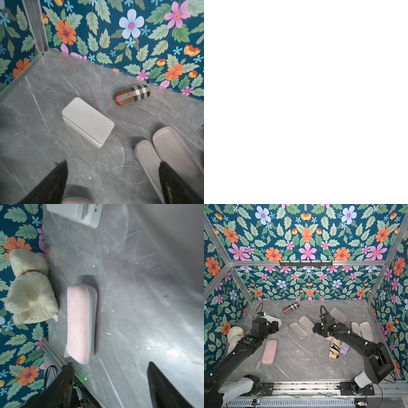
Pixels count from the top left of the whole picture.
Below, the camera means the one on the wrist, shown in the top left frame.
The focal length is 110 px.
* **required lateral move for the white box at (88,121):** left
